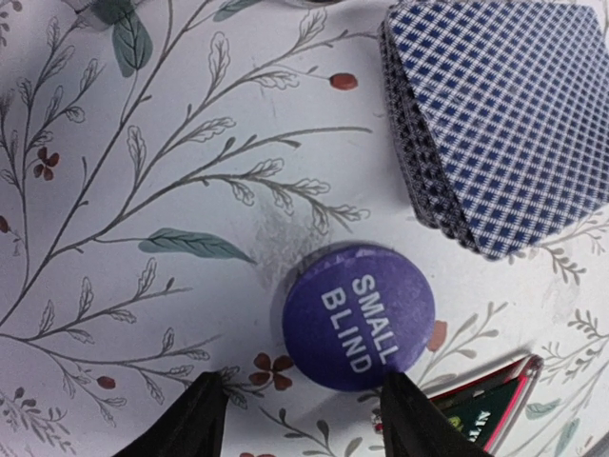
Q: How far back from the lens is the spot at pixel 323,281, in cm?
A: Approximately 8.8 centimetres
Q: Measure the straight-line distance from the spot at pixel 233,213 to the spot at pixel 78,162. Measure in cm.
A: Approximately 5.5 centimetres
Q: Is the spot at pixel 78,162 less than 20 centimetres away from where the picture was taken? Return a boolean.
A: True
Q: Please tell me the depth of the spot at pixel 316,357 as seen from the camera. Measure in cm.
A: Approximately 9.1 centimetres
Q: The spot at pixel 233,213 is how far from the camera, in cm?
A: Approximately 9.0 centimetres
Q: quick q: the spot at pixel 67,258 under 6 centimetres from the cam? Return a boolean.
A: False
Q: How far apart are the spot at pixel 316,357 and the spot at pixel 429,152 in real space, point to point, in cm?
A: Approximately 6.5 centimetres
